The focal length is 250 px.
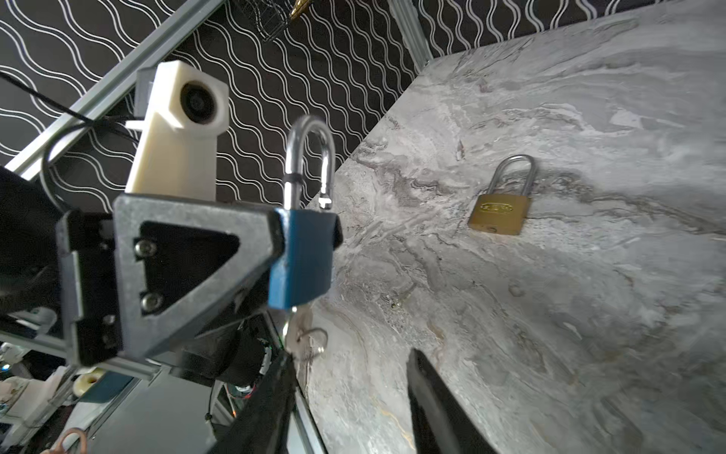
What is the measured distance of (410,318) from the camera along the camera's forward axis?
0.996 ft

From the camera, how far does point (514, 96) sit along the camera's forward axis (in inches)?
16.57

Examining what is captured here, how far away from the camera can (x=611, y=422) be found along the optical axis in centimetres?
17.7

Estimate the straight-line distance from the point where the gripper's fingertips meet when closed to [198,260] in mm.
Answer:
85

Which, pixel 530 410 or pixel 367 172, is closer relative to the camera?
pixel 530 410

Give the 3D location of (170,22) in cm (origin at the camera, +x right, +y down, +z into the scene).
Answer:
(-30.7, -31.9, 43.3)

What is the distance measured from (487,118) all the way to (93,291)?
0.51m

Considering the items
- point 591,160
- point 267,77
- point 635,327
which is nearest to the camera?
point 635,327

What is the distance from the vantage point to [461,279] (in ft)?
0.97

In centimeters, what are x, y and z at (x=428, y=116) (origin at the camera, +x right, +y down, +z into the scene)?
(16.6, -20.8, 53.9)

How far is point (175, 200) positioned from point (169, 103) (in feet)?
0.21

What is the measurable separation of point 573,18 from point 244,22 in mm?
627

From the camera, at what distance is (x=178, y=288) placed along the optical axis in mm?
113

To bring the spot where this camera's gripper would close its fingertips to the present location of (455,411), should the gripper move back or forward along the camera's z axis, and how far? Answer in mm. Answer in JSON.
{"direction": "back", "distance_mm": 30}

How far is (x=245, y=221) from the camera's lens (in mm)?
90

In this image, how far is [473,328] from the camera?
25.9cm

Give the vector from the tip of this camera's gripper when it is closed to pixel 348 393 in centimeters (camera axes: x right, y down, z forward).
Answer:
(0.0, 13.8, 20.2)

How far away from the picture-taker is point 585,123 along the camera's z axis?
318mm

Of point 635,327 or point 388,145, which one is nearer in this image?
point 635,327

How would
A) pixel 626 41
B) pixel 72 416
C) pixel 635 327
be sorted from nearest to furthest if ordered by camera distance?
pixel 635 327, pixel 626 41, pixel 72 416

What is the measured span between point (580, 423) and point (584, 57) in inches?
18.01

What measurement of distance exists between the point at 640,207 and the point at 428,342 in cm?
23.5

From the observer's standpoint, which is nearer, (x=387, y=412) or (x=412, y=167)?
(x=387, y=412)

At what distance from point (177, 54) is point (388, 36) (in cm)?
51.0

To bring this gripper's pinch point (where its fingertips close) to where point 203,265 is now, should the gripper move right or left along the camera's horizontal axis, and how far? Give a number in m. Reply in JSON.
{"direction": "left", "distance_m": 0.072}

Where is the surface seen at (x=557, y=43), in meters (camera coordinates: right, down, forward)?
(0.356, -0.285, 0.435)

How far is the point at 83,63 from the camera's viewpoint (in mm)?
411
